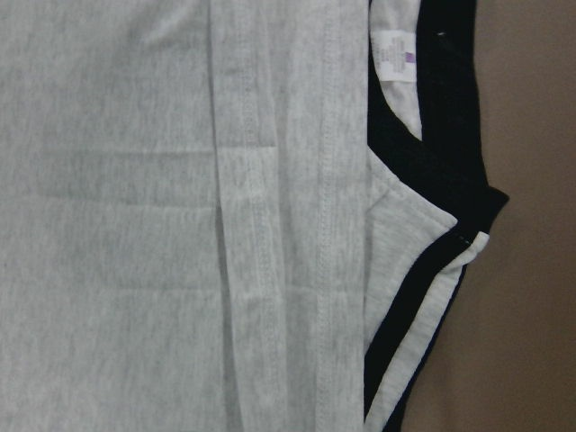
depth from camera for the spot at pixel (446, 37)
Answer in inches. About 8.2 in.
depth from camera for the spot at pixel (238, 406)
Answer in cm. It's 18.6 cm away.
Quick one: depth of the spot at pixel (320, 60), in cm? About 20.4 cm from the camera.
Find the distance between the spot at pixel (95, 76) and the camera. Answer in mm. The spot at pixel (95, 76) sits about 202 mm away.
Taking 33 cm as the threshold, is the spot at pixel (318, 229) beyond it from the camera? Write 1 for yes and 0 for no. 0
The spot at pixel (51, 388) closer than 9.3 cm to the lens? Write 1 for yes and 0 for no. 0
